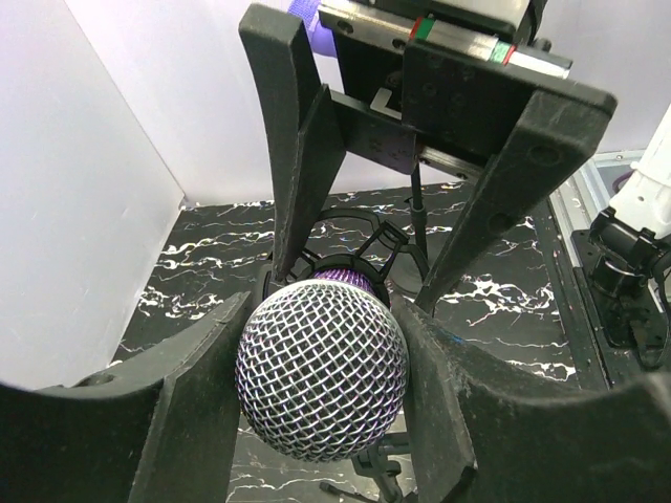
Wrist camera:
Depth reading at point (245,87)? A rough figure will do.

717 millimetres.

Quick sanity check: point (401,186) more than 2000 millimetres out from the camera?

Nope.

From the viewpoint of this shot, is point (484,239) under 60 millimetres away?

Nope.

